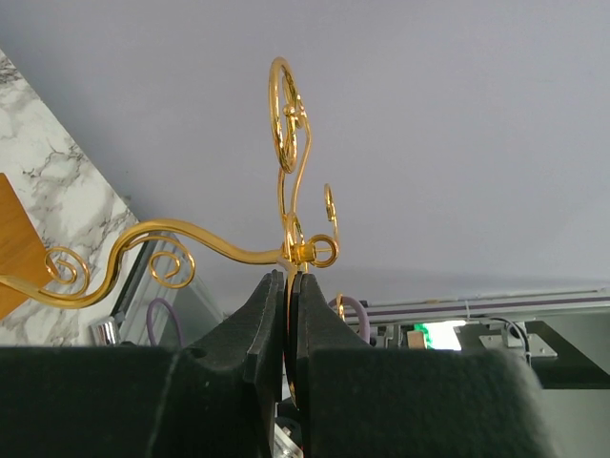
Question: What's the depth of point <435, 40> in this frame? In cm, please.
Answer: 39.0

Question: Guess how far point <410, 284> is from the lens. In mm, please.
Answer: 725

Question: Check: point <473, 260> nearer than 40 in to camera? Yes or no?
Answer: yes

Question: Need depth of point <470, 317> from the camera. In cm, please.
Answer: 74.1

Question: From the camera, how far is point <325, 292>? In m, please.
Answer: 0.770

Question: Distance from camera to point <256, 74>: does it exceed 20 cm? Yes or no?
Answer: yes

